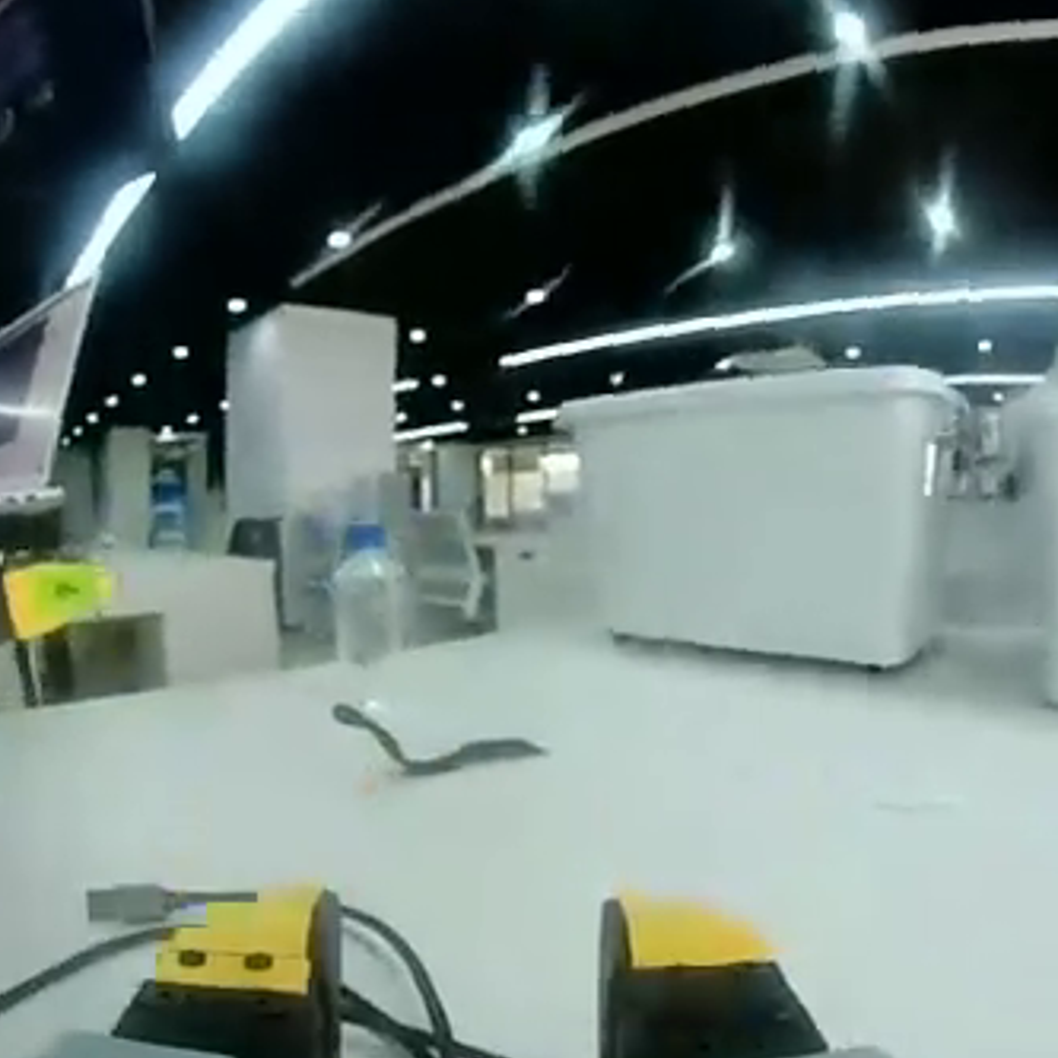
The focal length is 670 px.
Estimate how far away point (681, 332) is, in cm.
466.0
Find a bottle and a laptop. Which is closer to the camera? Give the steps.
Bottle: at (373, 595), depth: about 49.8 cm
Laptop: at (20, 389), depth: about 61.5 cm
Comparison: 49.8 < 61.5
Answer: bottle
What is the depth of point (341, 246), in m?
3.99
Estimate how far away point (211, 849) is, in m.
0.27
